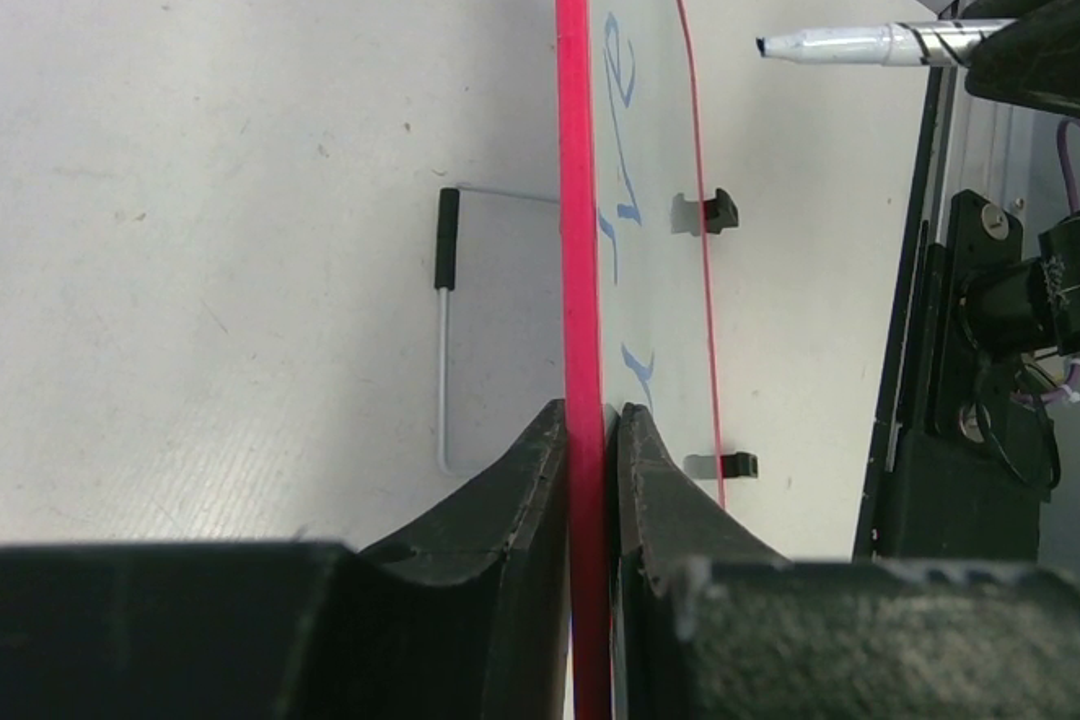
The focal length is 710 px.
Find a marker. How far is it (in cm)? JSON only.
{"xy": [939, 43], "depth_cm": 16.1}
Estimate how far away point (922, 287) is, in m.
0.505
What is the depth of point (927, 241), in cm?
51.8
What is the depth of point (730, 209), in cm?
41.3
